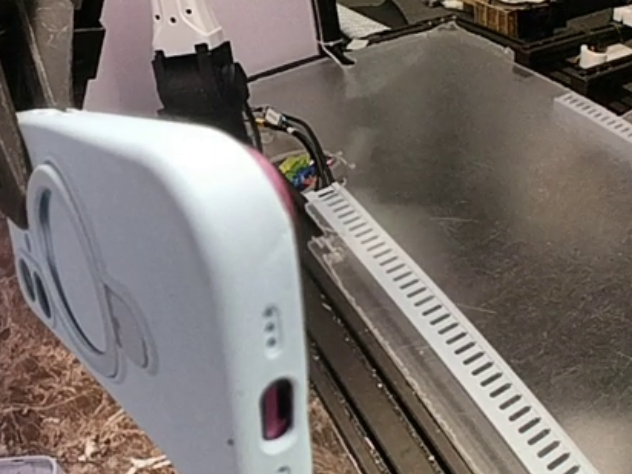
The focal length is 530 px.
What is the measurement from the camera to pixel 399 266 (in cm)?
44.4

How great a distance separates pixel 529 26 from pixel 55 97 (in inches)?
125.96

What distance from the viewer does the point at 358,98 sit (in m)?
0.690

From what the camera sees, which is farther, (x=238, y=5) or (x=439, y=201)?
(x=238, y=5)

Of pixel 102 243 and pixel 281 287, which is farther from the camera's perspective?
pixel 102 243

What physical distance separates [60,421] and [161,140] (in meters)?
0.369

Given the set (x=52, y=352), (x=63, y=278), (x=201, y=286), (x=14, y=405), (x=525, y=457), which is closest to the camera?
(x=201, y=286)

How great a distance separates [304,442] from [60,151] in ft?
0.259

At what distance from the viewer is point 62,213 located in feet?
0.355

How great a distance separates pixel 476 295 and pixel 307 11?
1.859ft

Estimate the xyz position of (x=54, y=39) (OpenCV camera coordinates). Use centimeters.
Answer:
(-8.4, -6.6, 15.0)

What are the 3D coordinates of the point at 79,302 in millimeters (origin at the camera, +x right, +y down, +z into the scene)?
(-56, 16, 115)

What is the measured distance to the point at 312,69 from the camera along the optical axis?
79.1 centimetres

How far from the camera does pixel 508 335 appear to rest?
37.3 centimetres

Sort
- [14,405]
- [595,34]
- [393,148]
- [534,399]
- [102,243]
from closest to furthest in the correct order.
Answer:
[102,243] < [534,399] < [14,405] < [393,148] < [595,34]

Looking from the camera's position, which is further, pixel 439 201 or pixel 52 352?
pixel 439 201

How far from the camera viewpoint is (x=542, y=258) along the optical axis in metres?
0.427

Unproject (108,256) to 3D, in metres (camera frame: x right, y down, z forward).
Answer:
(-0.038, 0.004, 0.091)

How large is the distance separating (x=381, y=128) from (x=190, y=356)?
57.5 centimetres

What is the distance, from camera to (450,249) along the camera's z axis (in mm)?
450

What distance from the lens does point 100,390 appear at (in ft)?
1.236

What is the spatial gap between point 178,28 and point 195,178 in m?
0.471

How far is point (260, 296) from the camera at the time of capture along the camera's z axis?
66mm
